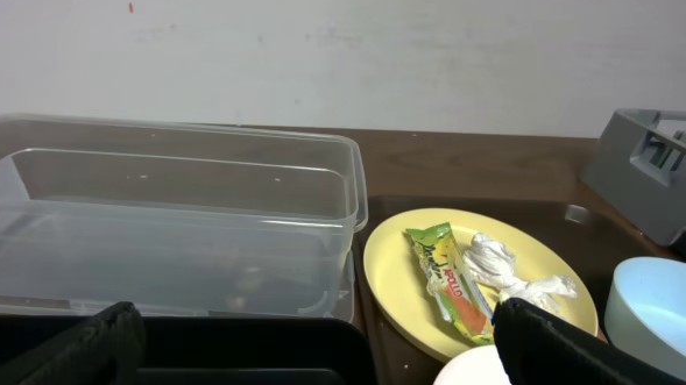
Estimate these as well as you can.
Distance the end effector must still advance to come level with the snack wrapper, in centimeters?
The axial distance from the jaws to the snack wrapper is 16.7 cm.
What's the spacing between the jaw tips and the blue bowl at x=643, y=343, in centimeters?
The blue bowl sits 28.1 cm from the gripper's fingertips.
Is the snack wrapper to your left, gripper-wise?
Nope.
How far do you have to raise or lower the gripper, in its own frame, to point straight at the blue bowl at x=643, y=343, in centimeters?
For the arm to point straight at the blue bowl at x=643, y=343, its up/down shift in the end effector's frame is 13.4 cm down.
